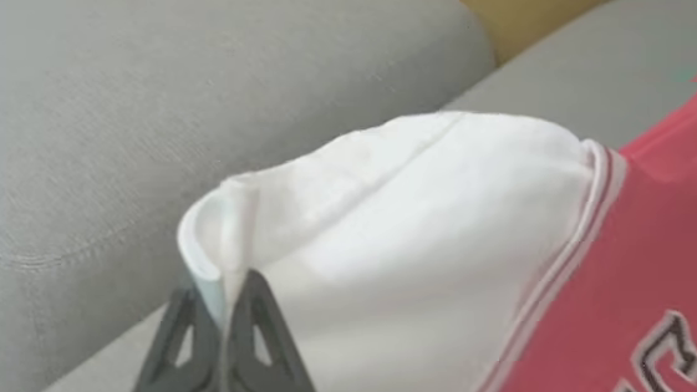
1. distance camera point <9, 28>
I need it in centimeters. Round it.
The depth is 57 cm.
